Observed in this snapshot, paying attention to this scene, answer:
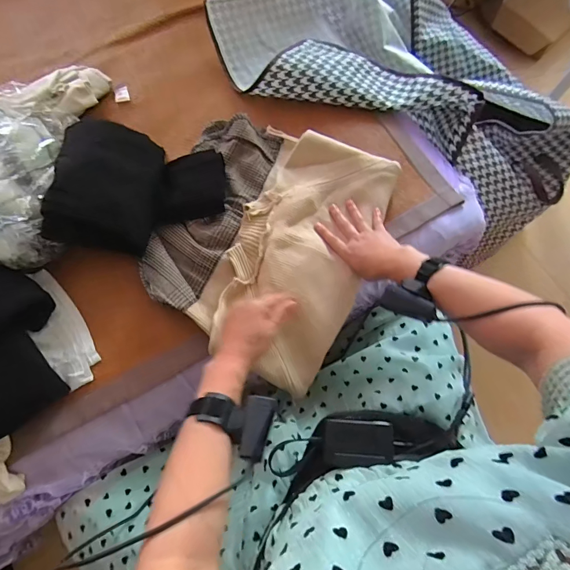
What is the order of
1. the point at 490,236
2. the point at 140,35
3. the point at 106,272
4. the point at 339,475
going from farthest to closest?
the point at 490,236 > the point at 140,35 > the point at 106,272 > the point at 339,475

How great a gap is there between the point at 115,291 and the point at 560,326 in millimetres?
608

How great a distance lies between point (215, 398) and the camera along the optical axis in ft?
1.412

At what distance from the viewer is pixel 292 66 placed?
68.4 cm

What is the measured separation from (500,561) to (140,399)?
1.742 ft

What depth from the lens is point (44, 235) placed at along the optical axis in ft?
1.885

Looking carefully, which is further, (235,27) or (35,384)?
(235,27)

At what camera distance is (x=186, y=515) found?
0.345 metres

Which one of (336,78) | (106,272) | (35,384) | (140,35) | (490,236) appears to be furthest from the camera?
(490,236)

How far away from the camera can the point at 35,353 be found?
0.564m

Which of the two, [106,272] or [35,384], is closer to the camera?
[35,384]

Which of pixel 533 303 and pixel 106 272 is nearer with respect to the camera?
pixel 533 303

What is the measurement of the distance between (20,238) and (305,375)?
0.485 metres

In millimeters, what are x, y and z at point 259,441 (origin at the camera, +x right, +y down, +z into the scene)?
(-28, 173, 414)

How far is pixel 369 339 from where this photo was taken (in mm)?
688

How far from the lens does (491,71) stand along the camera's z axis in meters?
0.954

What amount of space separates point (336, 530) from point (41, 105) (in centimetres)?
78.0

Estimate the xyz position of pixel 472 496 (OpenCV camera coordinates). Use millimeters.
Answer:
(124, 139, 246)

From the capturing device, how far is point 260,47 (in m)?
0.763

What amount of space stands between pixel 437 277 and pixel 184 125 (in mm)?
557

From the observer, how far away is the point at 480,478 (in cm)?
25.8

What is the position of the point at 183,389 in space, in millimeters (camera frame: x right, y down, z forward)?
(-165, 170, 606)

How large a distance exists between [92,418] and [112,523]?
0.154 m
